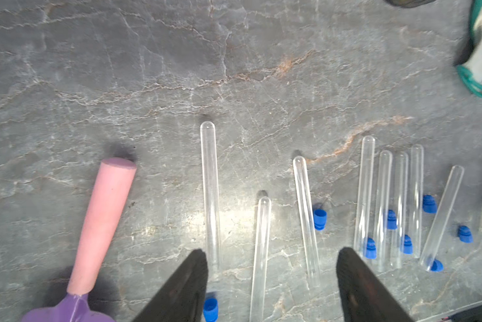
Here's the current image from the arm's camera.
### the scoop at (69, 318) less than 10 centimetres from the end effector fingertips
no

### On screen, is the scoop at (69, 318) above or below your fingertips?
below

